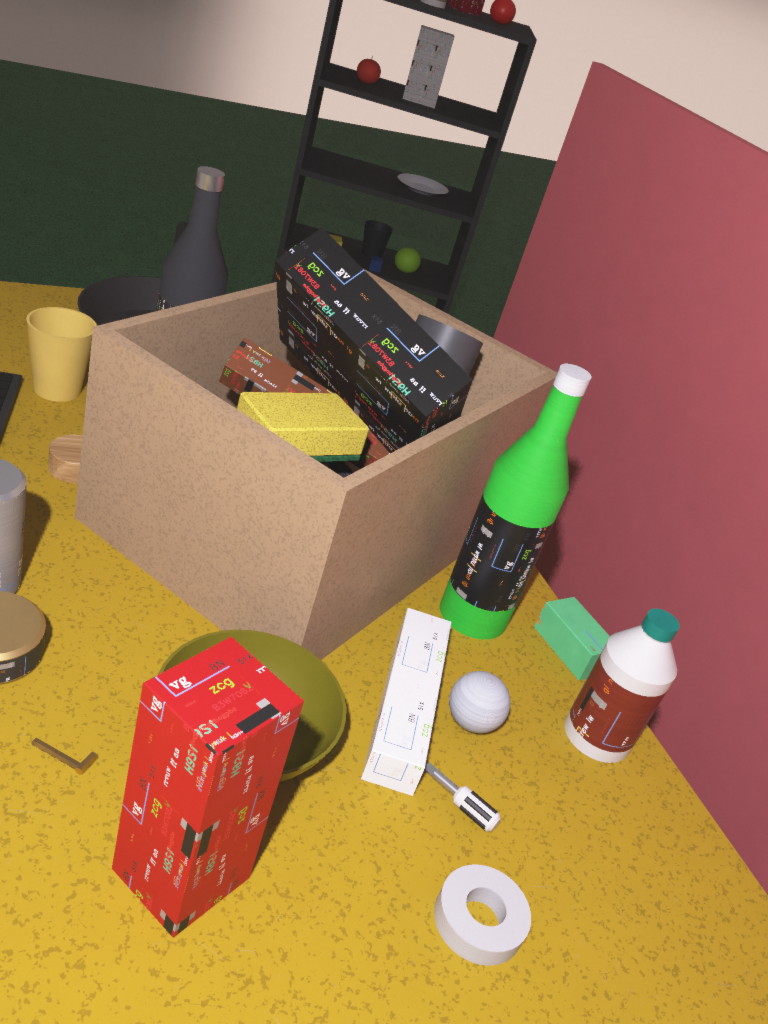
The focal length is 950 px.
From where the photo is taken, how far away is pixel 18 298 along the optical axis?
1.331 metres

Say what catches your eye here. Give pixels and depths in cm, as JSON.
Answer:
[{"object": "box", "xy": [408, 704], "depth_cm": 83.8}]

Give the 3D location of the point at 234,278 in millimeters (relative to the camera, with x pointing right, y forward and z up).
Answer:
(-512, 3247, 800)

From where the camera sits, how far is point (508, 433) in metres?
1.011

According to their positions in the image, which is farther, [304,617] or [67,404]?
[67,404]

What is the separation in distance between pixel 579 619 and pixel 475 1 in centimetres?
216.3

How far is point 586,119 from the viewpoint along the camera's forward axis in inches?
58.95

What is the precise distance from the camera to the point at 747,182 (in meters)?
1.205

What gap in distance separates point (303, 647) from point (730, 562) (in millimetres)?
651

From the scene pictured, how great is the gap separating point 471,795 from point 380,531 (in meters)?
0.242

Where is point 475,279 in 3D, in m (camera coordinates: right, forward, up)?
(0.374, 3.873, 0.950)

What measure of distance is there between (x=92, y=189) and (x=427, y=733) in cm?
329.0

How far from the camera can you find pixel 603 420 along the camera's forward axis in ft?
4.811

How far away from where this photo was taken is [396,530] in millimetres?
891

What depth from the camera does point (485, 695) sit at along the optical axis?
85.3 cm

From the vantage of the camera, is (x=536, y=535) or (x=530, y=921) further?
(x=536, y=535)

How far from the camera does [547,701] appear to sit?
947 millimetres

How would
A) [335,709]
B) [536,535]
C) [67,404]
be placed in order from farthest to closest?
[67,404] > [536,535] > [335,709]
